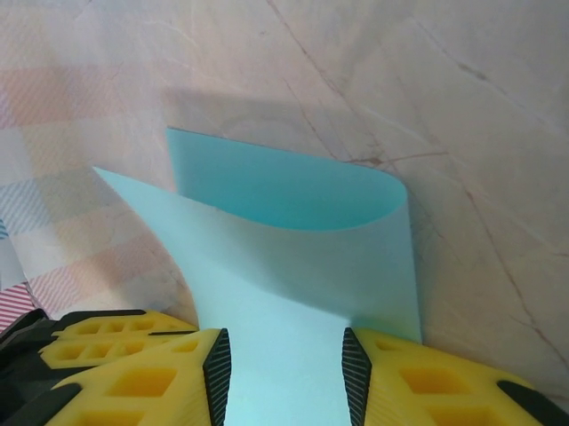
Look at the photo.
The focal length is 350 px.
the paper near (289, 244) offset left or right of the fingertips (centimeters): right 0.1
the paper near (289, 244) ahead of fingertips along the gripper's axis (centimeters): 1.6
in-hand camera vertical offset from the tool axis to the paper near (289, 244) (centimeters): up 2.2
